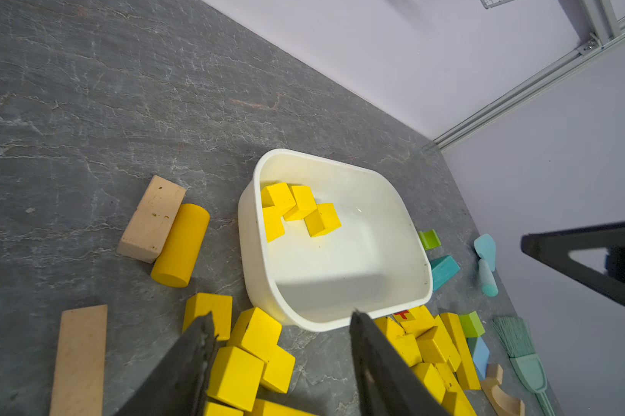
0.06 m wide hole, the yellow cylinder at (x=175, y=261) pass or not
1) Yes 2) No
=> 1
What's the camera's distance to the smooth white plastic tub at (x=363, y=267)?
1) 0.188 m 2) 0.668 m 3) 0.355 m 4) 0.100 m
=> 3
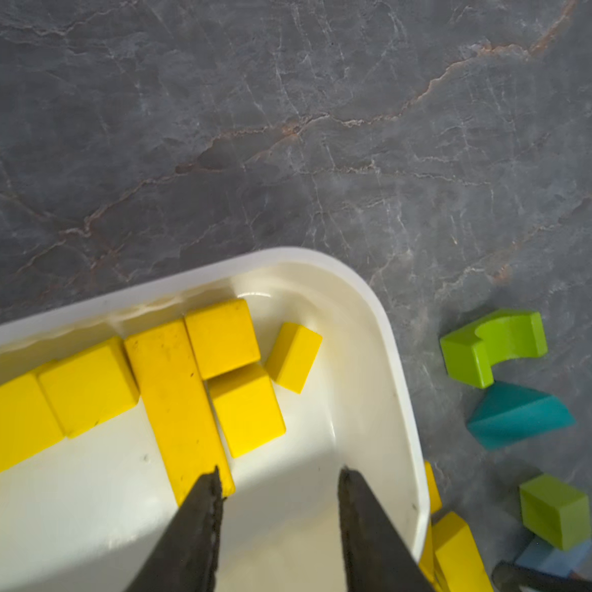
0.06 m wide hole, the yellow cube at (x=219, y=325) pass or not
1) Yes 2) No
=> 1
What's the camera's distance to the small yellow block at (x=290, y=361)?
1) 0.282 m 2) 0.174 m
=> 2
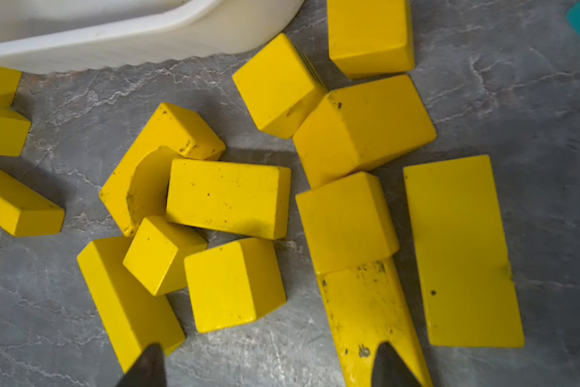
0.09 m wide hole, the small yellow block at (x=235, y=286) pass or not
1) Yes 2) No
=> 1
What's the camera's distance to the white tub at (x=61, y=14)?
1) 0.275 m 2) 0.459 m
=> 1
